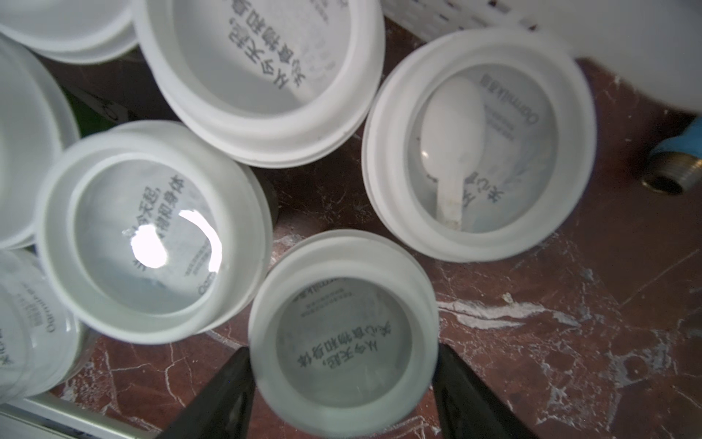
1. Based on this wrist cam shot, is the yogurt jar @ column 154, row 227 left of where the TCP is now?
yes
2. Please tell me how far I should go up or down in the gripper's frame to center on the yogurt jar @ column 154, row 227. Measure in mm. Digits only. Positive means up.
44
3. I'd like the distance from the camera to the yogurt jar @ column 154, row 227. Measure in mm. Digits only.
90
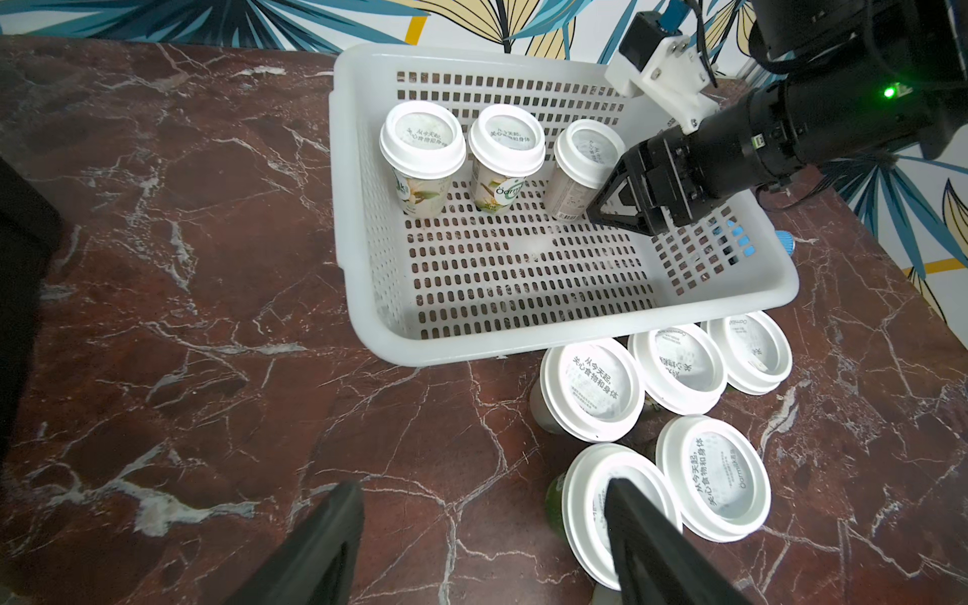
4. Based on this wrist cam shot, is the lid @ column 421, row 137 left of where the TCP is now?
yes
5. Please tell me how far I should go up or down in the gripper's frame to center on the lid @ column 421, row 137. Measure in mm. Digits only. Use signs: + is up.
73
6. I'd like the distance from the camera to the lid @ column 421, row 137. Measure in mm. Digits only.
299
